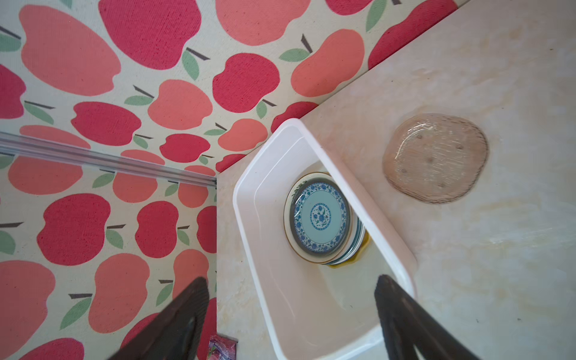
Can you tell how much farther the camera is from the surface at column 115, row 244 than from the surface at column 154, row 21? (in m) 0.25 m
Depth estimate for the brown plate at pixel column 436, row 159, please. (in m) 0.36 m
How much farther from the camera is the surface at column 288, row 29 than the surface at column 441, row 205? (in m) 0.06 m
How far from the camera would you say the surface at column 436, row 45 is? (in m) 0.40 m
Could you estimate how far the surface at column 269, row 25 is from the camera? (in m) 0.39 m
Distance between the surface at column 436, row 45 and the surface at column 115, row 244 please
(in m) 0.96 m
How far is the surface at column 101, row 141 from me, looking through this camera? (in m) 0.60 m
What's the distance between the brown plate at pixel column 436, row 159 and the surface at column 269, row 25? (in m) 0.39 m
